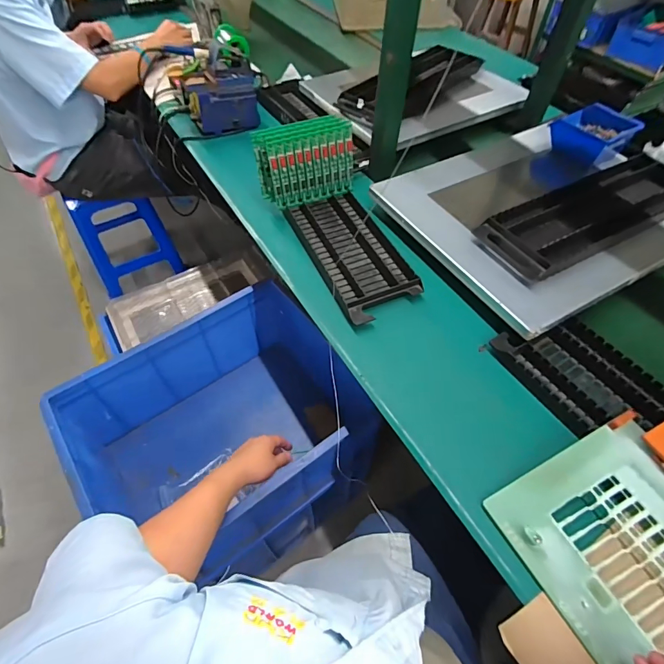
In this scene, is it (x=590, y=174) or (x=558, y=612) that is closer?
(x=558, y=612)

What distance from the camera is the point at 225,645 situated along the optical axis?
0.193 metres

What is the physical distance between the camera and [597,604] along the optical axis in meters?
0.404

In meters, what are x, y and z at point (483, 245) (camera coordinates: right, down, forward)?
(0.251, -0.141, 0.679)

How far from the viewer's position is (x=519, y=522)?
1.482 ft

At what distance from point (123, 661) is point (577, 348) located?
0.639 m

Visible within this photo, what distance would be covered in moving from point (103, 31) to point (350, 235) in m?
1.114

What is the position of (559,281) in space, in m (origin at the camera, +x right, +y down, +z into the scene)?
(0.357, -0.077, 0.641)

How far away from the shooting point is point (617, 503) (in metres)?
0.458

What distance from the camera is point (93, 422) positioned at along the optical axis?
839 millimetres

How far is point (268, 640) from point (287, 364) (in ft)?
2.645

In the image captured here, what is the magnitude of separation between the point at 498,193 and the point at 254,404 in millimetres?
837

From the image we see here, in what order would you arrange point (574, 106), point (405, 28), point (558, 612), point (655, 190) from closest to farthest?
point (558, 612)
point (405, 28)
point (655, 190)
point (574, 106)

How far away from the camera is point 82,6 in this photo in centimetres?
164.6

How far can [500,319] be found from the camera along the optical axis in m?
0.618

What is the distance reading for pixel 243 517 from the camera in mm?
604

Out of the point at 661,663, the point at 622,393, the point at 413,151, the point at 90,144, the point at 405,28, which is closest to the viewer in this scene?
the point at 661,663

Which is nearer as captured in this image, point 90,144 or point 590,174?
point 590,174

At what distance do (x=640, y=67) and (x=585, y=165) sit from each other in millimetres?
1944

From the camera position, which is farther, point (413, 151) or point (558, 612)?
point (413, 151)

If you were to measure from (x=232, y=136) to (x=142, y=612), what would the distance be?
104.9cm

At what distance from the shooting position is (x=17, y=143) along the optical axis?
3.807 feet

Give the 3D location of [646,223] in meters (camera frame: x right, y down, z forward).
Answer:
(0.546, -0.185, 0.719)
